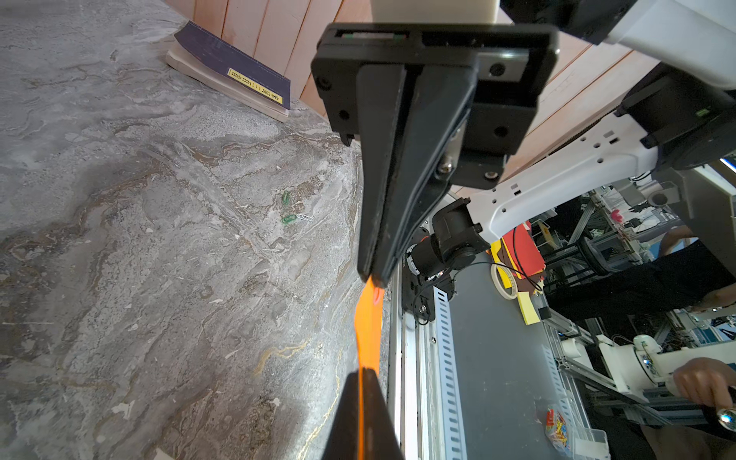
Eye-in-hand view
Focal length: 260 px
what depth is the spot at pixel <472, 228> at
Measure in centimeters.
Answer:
Somewhere near 38.0 cm.
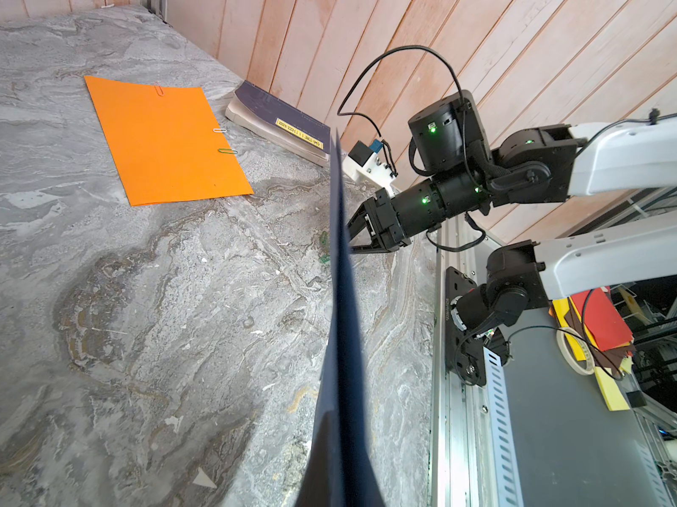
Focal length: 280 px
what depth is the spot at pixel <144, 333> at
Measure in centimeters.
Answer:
Somewhere near 25.7 cm.
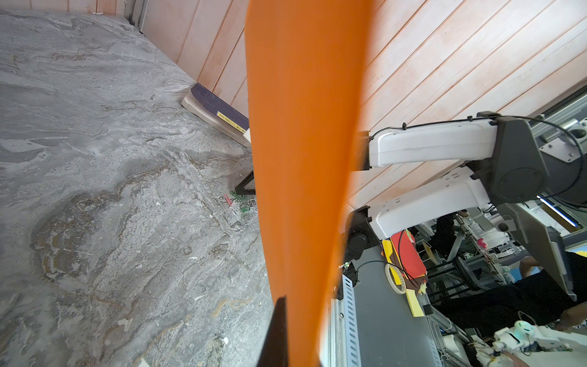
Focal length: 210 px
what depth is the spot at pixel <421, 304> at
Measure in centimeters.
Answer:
Somewhere near 70.3 cm.
